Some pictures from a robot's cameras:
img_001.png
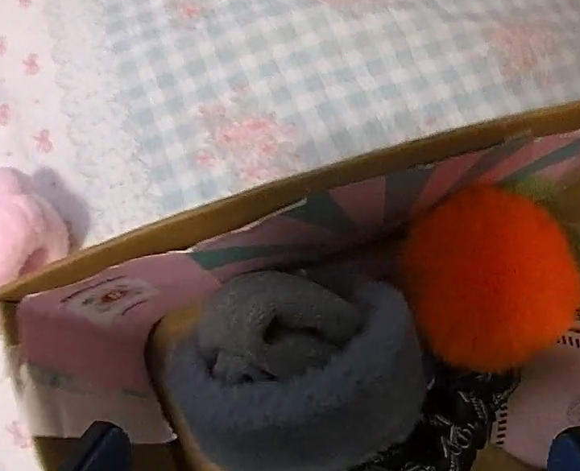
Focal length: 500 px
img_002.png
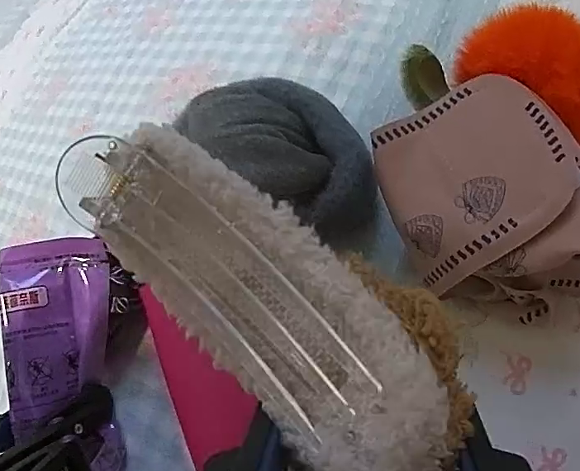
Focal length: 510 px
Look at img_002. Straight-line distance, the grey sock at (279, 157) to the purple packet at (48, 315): 5.3 inches.
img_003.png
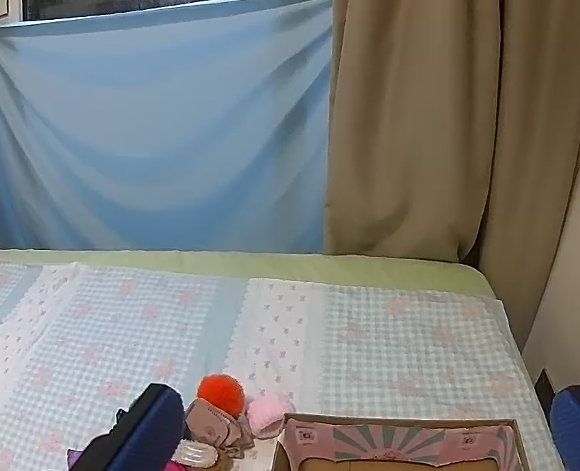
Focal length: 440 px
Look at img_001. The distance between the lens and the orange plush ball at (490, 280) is 6.4 inches.
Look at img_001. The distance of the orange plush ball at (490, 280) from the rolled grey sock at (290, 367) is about 3.0 inches.
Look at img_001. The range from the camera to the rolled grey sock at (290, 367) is 5.8 inches.
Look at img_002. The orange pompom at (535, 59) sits 6.7 inches from the camera.
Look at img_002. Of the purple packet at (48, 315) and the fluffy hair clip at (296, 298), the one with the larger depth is the purple packet.
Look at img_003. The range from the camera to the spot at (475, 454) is 17.7 inches.
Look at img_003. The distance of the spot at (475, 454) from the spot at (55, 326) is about 30.9 inches.
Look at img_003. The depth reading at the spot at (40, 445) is 21.5 inches.
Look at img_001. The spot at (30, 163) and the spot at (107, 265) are 5.9 inches apart.
